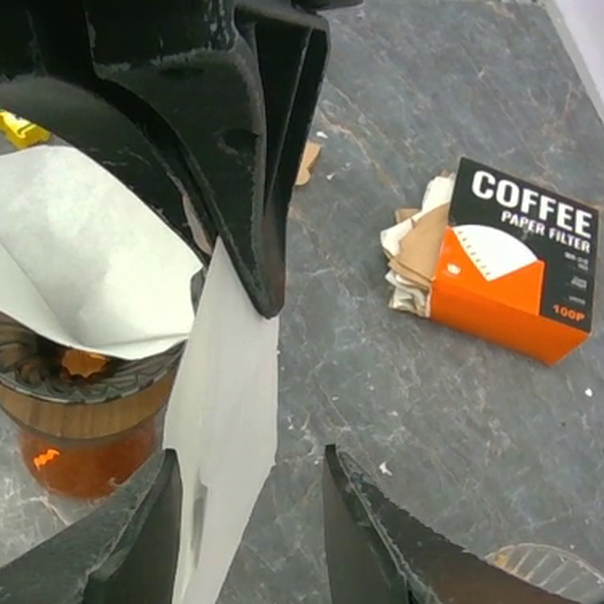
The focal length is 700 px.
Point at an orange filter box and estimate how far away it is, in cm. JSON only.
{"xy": [510, 293], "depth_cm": 53.3}
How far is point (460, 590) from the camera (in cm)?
7.6
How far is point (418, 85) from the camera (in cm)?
68.5
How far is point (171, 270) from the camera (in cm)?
28.2
